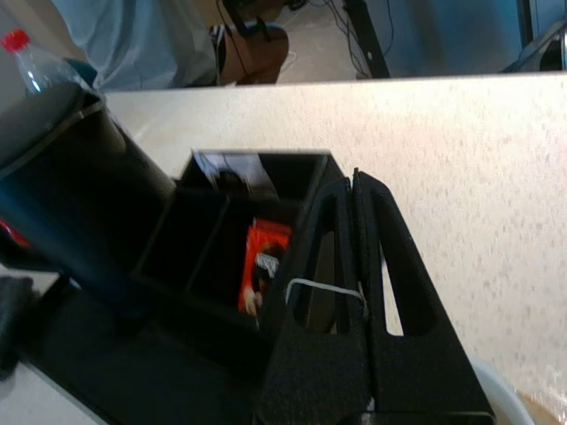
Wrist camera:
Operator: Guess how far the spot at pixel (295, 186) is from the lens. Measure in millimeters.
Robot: About 340 mm
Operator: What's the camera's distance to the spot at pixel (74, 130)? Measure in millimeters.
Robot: About 346 mm
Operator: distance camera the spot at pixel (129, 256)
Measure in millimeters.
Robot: About 399 mm
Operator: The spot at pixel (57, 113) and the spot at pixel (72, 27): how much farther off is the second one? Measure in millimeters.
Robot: About 780 mm
